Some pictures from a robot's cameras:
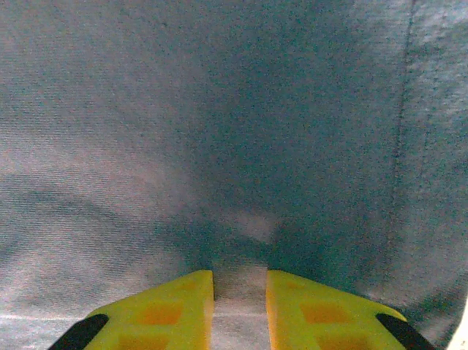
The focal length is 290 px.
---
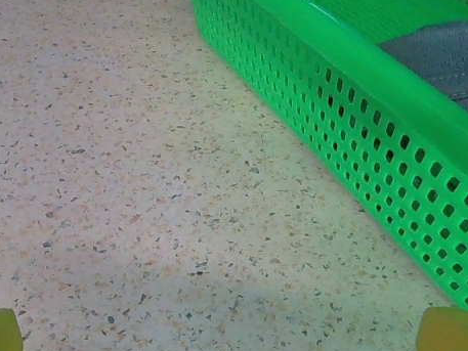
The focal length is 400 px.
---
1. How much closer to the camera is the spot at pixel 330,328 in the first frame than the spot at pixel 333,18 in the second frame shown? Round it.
8 centimeters
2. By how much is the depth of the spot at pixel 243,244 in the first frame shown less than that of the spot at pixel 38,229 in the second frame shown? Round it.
9 centimeters
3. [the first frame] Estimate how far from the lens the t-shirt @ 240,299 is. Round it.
10 centimeters
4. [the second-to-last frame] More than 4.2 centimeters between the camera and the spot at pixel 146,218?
Yes
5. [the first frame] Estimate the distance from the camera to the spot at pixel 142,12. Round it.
7 centimeters
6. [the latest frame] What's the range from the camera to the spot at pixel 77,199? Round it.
20 centimeters
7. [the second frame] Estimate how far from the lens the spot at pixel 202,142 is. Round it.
24 centimeters
